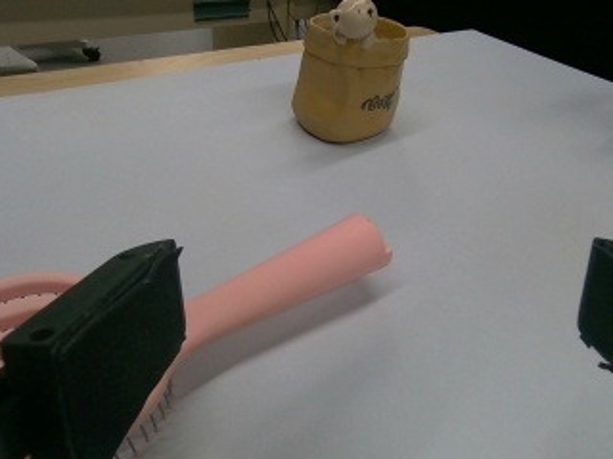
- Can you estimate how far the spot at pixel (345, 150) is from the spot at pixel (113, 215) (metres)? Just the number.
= 0.165
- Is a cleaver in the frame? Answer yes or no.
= No.
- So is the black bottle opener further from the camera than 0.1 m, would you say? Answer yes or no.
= Not visible.
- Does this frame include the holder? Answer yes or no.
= Yes.
